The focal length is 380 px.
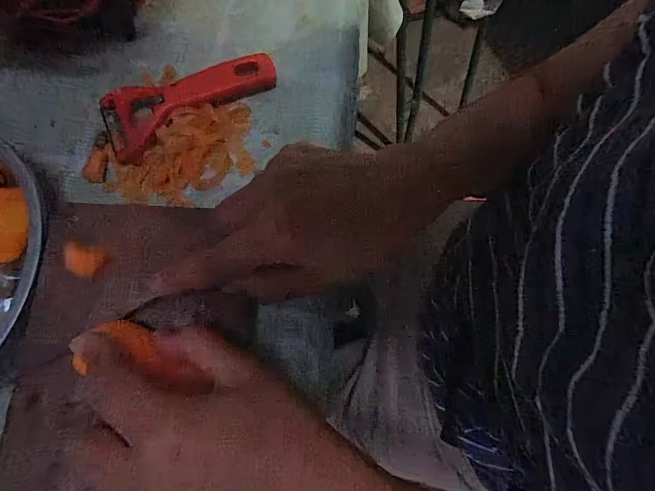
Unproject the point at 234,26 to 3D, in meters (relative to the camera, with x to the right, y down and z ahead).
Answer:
(-0.085, -0.197, 0.332)

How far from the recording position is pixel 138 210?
0.764 feet

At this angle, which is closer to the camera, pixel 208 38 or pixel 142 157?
pixel 142 157

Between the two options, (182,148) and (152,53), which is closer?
(182,148)

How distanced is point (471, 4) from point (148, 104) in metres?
0.435

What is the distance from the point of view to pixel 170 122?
28.3 cm

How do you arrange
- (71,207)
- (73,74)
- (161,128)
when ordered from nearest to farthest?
1. (71,207)
2. (161,128)
3. (73,74)

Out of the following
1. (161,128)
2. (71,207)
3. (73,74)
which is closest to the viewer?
(71,207)

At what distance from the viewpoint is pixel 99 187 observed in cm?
28.6

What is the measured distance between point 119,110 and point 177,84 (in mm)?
52

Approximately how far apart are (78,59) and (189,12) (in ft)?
0.363

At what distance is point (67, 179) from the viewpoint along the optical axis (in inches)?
11.30

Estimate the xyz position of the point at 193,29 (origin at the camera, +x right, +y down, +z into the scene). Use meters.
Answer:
(-0.124, -0.199, 0.335)

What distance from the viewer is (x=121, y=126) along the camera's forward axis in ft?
0.952

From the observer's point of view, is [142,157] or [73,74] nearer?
[142,157]

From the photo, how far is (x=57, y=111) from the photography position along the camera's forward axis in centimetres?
31.1

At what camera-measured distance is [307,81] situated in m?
0.322

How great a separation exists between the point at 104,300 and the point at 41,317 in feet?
0.160

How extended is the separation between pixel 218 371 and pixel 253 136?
7.79 inches

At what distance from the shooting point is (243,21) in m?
0.333

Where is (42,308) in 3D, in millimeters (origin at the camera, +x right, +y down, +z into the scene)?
(-182, 40, 223)

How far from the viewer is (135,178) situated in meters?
0.285

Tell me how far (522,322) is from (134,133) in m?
0.305
